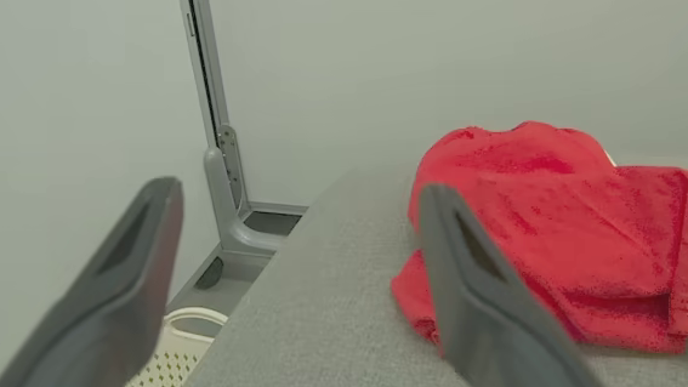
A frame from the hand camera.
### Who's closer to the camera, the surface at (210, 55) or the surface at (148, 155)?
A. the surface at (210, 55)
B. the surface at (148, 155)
B. the surface at (148, 155)

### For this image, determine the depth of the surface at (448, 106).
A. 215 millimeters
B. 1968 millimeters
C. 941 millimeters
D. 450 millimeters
C. 941 millimeters

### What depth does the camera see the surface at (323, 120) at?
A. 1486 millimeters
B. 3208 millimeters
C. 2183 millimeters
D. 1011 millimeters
D. 1011 millimeters

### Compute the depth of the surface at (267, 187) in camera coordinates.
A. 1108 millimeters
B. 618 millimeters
A. 1108 millimeters

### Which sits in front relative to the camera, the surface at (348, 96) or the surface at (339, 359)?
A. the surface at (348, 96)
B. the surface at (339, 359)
B. the surface at (339, 359)

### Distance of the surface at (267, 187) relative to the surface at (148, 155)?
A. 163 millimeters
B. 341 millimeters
B. 341 millimeters

